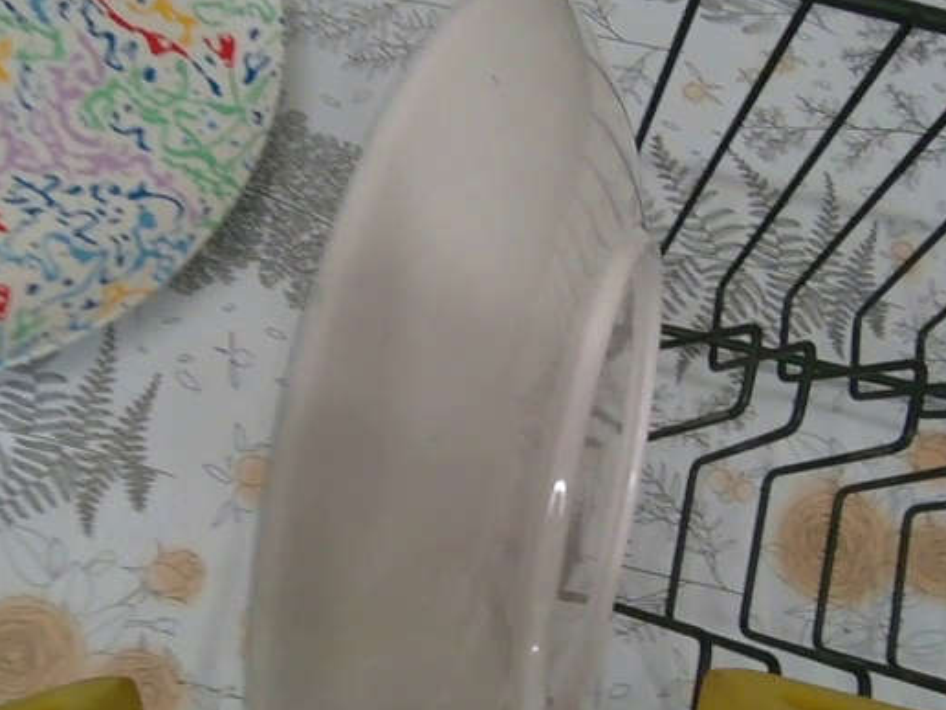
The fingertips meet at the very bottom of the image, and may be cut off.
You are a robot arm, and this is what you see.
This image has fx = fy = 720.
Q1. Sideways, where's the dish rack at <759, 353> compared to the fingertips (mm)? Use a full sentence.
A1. The side offset from the fingertips to the dish rack at <759, 353> works out to 128 millimeters to the right.

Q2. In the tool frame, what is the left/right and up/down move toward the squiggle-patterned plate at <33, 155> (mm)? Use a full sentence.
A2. The in-plane displacement from the gripper axis to the squiggle-patterned plate at <33, 155> amounts to 134 millimeters to the left and 55 millimeters up.

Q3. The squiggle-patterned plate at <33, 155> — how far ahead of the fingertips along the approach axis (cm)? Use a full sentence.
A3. The fingertips would draw even with the squiggle-patterned plate at <33, 155> after a forward move of 20.1 centimeters.

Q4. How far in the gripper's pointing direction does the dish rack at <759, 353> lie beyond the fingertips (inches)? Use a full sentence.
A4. Moving straight along its axis, the tool tip reaches the level of the dish rack at <759, 353> after 7.1 inches.

